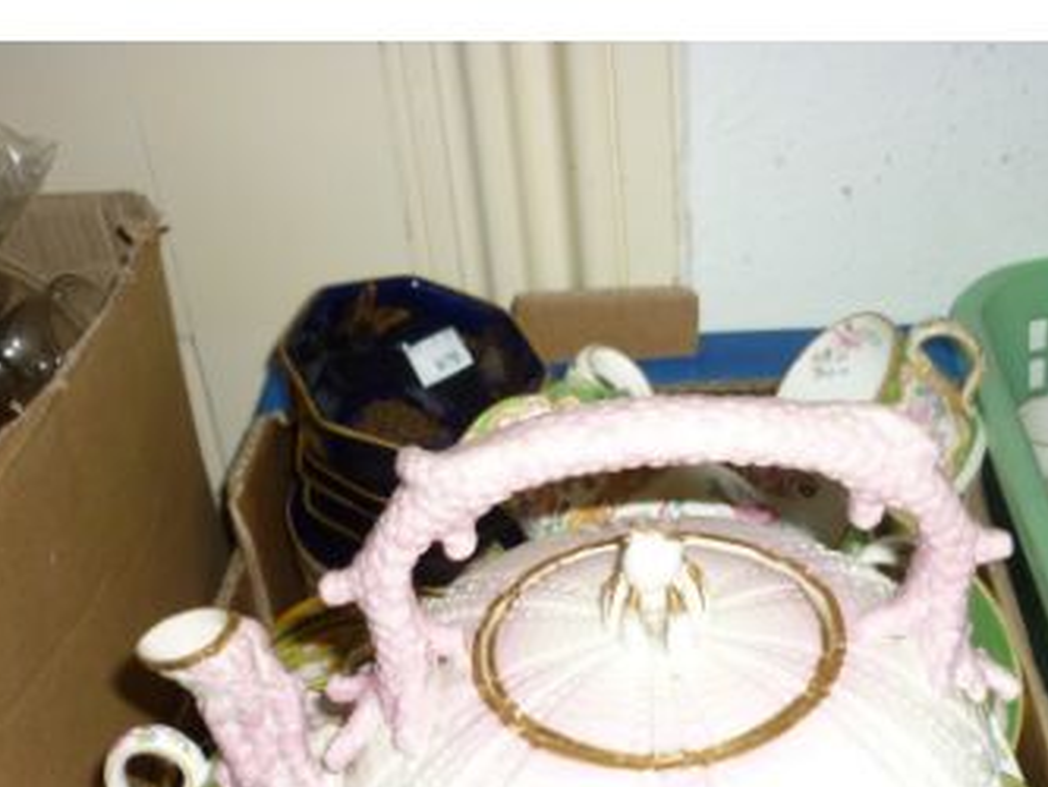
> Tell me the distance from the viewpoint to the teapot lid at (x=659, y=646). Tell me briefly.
The depth is 49.8 centimetres.
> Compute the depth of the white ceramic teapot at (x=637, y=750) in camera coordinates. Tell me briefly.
It's roughly 48.4 centimetres from the lens.
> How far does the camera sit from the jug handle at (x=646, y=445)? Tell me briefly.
The camera is 46.6 centimetres from the jug handle at (x=646, y=445).
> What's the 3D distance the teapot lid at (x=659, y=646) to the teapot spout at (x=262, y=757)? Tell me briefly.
Straight line: 10.2 centimetres.
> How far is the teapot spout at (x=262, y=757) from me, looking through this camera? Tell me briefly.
The depth is 50.9 centimetres.
